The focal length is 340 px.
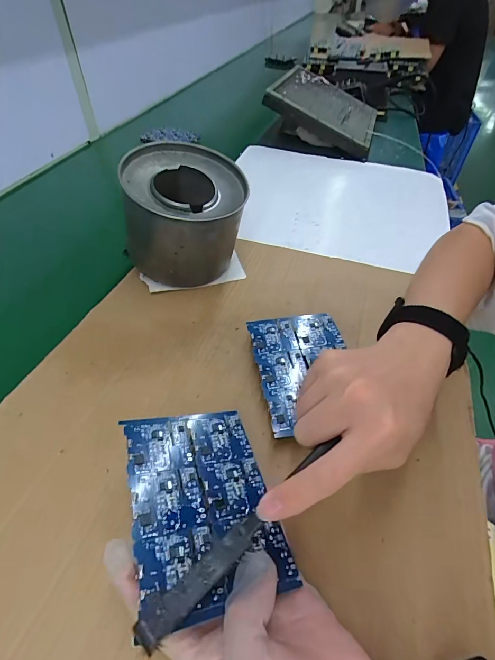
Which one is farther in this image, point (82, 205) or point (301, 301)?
point (82, 205)

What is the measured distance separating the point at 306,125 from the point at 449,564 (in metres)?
0.83

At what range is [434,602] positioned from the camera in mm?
228

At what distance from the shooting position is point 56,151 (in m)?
0.76

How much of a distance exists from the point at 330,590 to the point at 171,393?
19.9 cm

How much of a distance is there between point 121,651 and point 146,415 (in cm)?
16.0

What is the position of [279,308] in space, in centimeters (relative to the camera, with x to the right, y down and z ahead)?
(3.9, -2.6, 42.2)

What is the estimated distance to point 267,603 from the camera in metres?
0.18

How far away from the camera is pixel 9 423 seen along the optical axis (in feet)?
1.00

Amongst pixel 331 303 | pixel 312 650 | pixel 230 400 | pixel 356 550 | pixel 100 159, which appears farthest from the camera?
pixel 100 159

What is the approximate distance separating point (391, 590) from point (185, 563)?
14.2 centimetres

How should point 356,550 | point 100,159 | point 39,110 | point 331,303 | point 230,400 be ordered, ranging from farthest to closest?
point 100,159, point 39,110, point 331,303, point 230,400, point 356,550

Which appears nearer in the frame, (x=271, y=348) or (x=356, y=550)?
(x=356, y=550)

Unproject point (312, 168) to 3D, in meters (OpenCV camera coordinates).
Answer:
(0.149, -0.371, 0.784)

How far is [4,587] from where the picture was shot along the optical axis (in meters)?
0.22

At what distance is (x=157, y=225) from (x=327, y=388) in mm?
245

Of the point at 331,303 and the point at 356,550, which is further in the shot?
the point at 331,303

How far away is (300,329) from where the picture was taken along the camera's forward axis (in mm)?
368

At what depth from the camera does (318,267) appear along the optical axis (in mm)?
469

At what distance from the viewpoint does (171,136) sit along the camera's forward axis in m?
0.84

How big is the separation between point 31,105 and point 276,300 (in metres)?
0.69

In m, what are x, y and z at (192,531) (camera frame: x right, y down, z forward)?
(-0.034, 0.127, 0.215)

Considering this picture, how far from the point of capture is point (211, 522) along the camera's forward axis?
0.22 meters
